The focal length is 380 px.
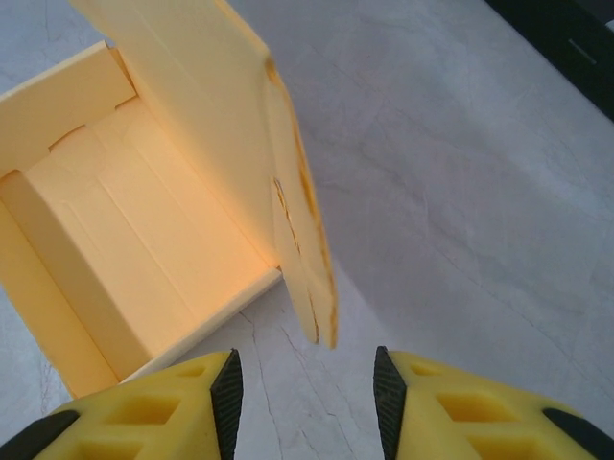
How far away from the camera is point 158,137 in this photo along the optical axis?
0.232m

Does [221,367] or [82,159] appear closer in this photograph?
[221,367]

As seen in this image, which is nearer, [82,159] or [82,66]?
[82,66]

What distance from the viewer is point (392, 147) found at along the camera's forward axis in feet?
0.785

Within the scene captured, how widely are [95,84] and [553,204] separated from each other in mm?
271

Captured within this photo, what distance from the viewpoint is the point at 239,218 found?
213 millimetres

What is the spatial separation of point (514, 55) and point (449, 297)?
0.182 meters

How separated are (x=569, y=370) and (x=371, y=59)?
224 mm

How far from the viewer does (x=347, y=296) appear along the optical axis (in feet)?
0.678

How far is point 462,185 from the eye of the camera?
0.744ft

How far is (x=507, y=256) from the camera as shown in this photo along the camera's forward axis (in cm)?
20.9

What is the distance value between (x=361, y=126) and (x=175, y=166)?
0.396 ft

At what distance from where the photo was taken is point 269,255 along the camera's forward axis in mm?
207

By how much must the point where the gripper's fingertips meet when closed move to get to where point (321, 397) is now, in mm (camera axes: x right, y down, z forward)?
(8, 49, 96)

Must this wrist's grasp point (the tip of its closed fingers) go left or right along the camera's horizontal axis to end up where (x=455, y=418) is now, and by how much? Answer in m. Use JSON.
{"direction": "right", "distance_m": 0.027}

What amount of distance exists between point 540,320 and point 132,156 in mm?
248

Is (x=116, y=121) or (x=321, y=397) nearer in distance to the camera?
(x=321, y=397)

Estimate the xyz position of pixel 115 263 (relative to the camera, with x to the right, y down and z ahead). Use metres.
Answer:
(-0.105, 0.018, 0.210)

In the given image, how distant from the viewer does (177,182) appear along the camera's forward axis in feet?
0.736

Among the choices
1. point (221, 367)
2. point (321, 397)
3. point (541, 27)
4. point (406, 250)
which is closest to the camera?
point (221, 367)

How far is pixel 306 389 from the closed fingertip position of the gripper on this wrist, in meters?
0.108

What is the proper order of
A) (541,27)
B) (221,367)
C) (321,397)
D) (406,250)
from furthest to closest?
(541,27) → (406,250) → (321,397) → (221,367)

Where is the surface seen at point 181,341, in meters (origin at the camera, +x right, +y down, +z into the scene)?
(-0.055, 0.050, 0.170)

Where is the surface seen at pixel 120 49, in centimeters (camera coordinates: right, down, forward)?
(-9.5, -9.5, 19.6)

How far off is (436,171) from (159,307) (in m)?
0.180

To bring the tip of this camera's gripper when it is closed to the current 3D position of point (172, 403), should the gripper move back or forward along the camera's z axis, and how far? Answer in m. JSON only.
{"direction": "back", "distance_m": 0.021}

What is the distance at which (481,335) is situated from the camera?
0.640 ft
